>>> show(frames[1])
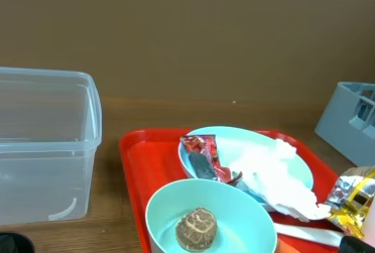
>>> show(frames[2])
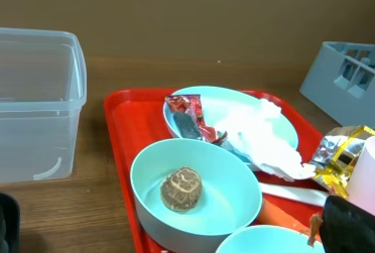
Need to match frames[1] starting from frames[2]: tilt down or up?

up

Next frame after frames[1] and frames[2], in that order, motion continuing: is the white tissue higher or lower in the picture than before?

higher

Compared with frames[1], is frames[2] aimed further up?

no

